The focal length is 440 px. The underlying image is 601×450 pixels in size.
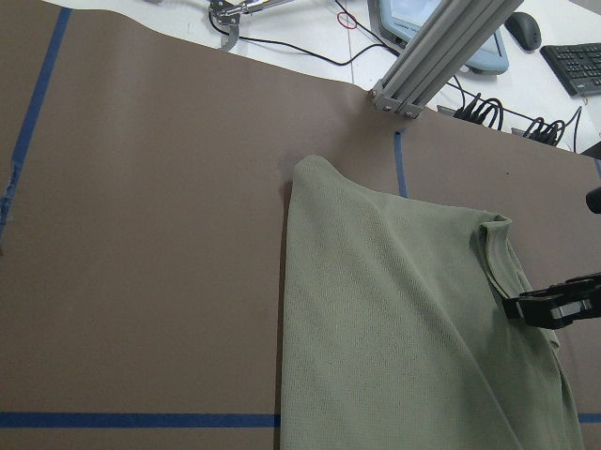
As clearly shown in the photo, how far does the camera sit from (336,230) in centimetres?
46.6

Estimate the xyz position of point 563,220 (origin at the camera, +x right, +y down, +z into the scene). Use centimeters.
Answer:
(37.9, -1.0, 62.9)

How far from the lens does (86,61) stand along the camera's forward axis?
441 mm

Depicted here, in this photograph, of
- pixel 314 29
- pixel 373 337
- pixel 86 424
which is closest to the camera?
pixel 86 424

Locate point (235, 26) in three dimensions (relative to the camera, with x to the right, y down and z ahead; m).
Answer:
(-0.101, -0.308, 0.668)

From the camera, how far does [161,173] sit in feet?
1.378

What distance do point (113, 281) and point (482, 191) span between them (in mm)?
468

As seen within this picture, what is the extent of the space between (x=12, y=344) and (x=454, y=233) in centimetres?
45.1

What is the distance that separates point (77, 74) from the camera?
16.96 inches

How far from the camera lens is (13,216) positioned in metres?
0.355

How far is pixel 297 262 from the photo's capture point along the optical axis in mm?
433

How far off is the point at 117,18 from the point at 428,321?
18.50 inches

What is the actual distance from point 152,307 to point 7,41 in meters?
0.297

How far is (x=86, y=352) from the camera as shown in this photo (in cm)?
33.4

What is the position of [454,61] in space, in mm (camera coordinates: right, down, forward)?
(175, -191, 500)

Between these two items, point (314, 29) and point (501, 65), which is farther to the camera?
point (501, 65)

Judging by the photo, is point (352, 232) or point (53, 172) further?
point (352, 232)

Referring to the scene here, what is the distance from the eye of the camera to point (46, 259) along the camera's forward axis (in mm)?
351

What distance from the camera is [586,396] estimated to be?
0.504 m

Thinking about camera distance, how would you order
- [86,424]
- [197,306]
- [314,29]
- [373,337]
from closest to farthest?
[86,424]
[197,306]
[373,337]
[314,29]

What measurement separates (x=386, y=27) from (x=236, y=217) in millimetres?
575

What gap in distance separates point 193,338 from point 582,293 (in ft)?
1.182

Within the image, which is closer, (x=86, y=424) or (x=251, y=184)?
(x=86, y=424)
